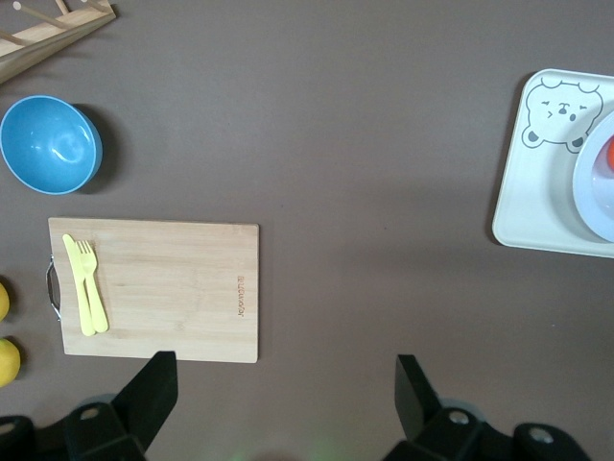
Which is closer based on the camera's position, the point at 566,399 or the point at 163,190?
the point at 163,190

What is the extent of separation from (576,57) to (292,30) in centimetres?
41.6

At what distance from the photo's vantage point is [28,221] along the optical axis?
59.1 centimetres

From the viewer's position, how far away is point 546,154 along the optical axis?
1.857 feet

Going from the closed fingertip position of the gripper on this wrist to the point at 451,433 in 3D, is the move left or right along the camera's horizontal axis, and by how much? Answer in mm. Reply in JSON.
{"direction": "right", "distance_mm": 48}

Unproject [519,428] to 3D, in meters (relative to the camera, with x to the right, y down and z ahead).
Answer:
(0.057, 0.053, 0.101)

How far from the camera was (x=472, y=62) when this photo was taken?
541 mm

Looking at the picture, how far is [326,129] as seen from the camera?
0.56 meters

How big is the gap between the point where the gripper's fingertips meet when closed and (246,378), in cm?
53.2

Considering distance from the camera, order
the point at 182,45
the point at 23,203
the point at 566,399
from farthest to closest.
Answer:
the point at 566,399 > the point at 23,203 > the point at 182,45

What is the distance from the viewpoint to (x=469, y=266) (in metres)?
0.61

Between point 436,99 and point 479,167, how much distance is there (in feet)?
0.41

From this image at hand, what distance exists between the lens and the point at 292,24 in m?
0.53

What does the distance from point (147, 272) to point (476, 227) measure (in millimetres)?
533

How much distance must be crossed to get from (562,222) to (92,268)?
0.75 m

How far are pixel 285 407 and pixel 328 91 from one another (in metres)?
0.54

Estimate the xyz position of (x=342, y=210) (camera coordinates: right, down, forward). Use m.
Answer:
(0.050, -0.037, 0.588)

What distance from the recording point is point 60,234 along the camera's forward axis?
58.4 centimetres

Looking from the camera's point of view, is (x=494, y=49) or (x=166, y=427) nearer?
(x=494, y=49)

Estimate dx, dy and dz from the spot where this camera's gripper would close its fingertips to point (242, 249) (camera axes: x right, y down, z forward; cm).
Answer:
(-9.7, -3.9, 42.4)

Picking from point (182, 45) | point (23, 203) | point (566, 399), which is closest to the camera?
point (182, 45)

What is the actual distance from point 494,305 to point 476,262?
0.278 feet

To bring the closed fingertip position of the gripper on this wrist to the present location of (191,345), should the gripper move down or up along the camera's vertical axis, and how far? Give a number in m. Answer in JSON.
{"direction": "down", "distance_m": 0.125}

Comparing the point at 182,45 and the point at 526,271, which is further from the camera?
the point at 526,271

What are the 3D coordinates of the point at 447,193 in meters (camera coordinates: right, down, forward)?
(0.216, -0.064, 0.582)

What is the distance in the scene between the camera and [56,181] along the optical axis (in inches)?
21.63

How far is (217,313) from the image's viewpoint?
0.61 metres
